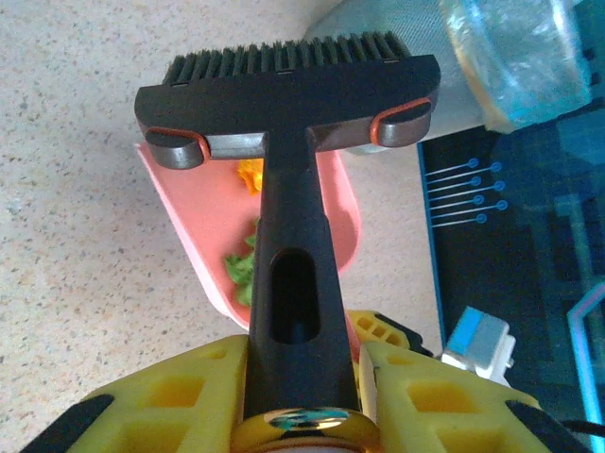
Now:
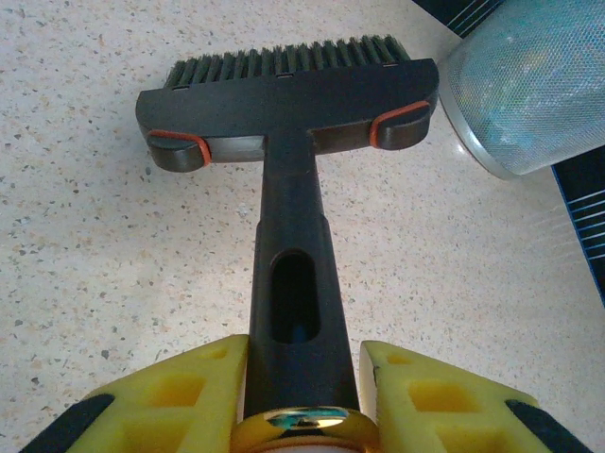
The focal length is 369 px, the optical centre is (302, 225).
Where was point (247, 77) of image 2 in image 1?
moved
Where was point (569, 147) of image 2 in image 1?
hidden
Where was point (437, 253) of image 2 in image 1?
hidden
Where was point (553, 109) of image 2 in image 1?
hidden
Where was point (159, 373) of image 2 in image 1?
on the gripper
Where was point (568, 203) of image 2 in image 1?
[426, 174]
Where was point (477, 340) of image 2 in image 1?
hidden
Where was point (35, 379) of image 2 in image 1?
out of view
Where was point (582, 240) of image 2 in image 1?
[430, 209]
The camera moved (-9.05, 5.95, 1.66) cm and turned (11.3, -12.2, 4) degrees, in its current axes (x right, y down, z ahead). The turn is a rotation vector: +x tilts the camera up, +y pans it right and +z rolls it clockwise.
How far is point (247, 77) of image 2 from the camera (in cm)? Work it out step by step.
In image 1: it moved, so can't triangulate
Estimated depth ≈ 16.4 cm
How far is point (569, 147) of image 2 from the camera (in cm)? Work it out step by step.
In image 1: hidden, so can't triangulate
Estimated depth ≈ 45.8 cm
